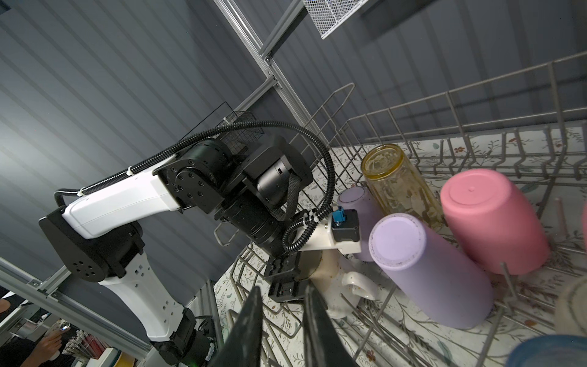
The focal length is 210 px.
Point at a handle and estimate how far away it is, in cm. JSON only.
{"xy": [365, 287], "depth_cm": 29.0}
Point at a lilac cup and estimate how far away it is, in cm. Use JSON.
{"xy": [443, 282], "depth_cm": 20.0}
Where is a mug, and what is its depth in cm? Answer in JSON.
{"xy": [325, 266], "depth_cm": 28.2}
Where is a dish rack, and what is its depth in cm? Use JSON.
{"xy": [388, 334], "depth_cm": 30.5}
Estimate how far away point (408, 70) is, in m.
0.499
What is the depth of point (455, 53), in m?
0.414
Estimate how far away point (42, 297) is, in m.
0.594
